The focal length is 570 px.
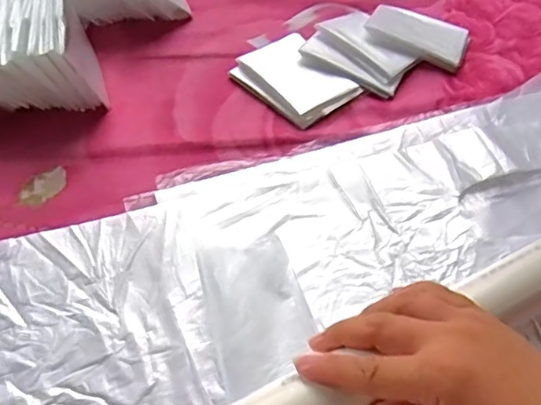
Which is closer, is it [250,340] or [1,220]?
[250,340]

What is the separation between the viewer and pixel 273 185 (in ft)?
1.33

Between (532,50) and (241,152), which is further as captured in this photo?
(532,50)

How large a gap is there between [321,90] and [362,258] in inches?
5.94

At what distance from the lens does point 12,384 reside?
12.59 inches

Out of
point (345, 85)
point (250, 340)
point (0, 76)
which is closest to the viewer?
point (250, 340)

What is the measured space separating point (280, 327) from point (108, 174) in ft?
0.55

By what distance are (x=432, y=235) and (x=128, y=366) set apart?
207mm

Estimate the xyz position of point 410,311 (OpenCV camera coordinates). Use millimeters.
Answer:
(72, 56, 289)

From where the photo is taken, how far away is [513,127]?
1.428ft

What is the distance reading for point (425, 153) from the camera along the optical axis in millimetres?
413

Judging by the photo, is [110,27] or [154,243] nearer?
[154,243]

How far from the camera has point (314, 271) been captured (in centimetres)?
36.6

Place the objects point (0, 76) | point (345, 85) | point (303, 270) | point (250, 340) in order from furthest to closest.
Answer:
1. point (345, 85)
2. point (0, 76)
3. point (303, 270)
4. point (250, 340)

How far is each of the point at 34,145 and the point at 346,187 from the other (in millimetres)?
226

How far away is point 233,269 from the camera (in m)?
0.35

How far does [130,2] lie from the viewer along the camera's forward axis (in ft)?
1.57

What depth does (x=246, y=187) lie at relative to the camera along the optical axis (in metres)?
0.40

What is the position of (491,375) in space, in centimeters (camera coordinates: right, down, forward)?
(9.7, 7.6, 24.6)

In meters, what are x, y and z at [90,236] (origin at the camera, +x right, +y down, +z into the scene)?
(-0.116, 0.022, 0.378)

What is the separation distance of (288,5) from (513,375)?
0.40 meters

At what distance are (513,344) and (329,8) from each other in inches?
14.31

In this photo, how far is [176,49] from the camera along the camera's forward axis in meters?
0.49
